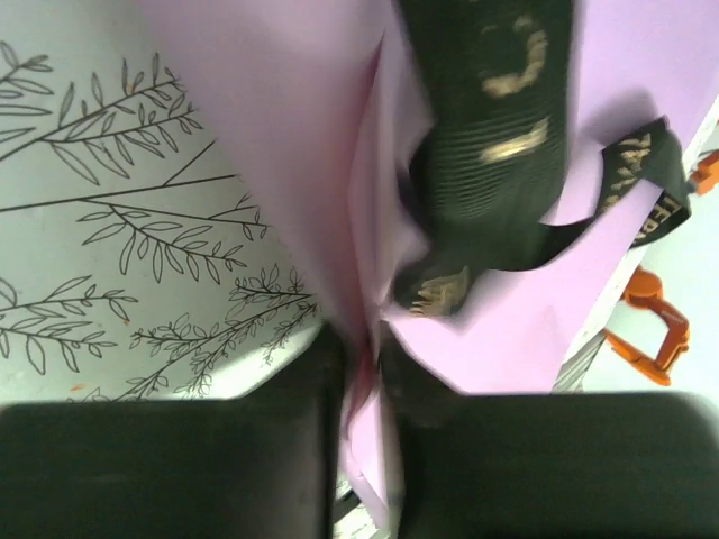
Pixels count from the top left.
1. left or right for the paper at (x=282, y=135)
Left
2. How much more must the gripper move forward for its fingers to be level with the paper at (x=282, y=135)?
Around 0.009 metres
